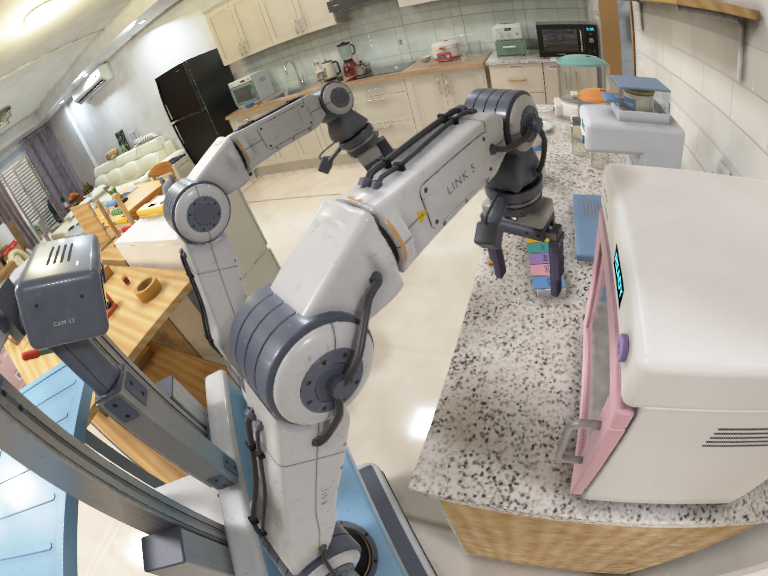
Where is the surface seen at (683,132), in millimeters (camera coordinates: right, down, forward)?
(639, -332, 568)

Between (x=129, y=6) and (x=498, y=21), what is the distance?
4.515 metres

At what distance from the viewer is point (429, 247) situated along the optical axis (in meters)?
2.434

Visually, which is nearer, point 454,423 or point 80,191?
point 454,423

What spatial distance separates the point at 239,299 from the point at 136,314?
0.882 metres

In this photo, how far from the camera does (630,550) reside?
0.532 metres

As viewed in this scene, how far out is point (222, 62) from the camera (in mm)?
3832

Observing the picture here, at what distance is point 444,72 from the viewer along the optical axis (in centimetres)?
280.8

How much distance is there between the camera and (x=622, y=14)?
7.235 ft

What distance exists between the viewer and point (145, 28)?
3794mm

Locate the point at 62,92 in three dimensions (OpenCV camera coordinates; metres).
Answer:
(-6.100, -3.709, 4.511)

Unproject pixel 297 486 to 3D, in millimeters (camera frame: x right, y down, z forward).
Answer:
(-76, 175, 292)

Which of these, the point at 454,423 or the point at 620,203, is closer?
the point at 620,203

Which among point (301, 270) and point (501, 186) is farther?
point (501, 186)

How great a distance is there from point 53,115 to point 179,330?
892.1cm

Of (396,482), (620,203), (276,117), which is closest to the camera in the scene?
(620,203)

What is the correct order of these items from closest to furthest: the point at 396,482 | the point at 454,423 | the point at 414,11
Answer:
the point at 454,423 < the point at 396,482 < the point at 414,11

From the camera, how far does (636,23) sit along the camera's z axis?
3.672 feet

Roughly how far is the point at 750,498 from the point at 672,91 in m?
1.256

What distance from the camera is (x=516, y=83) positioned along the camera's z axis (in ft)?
8.638

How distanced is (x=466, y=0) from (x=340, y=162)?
218.8cm

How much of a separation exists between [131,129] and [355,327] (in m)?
7.567

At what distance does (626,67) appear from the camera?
2538 mm
